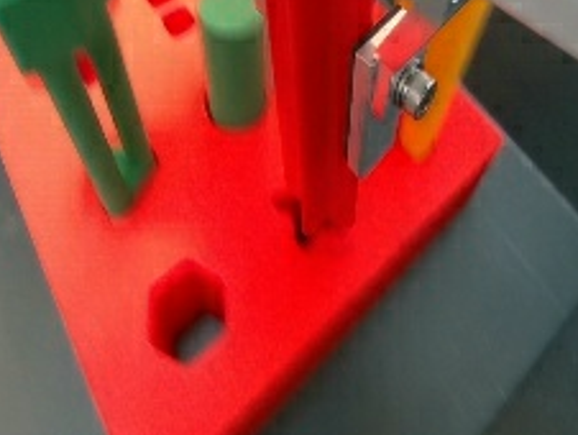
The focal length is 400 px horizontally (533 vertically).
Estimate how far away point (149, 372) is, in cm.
16.4
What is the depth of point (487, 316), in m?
0.240
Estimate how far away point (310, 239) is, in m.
0.195
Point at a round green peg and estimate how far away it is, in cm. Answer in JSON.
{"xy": [231, 24], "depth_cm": 18.1}
